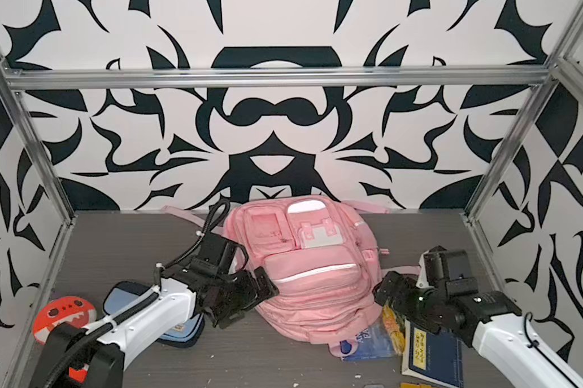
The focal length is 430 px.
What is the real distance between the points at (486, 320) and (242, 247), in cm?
39.4
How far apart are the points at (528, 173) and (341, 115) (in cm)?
48.0
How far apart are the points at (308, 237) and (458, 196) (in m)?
0.506
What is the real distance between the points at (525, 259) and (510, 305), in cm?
52.2
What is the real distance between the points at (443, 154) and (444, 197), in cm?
14.9
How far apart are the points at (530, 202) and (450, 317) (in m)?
0.641
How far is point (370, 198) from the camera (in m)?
1.266
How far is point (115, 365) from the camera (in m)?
0.478
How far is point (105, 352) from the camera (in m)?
0.472
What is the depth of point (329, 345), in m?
0.960
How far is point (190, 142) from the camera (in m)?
1.120
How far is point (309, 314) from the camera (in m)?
0.950
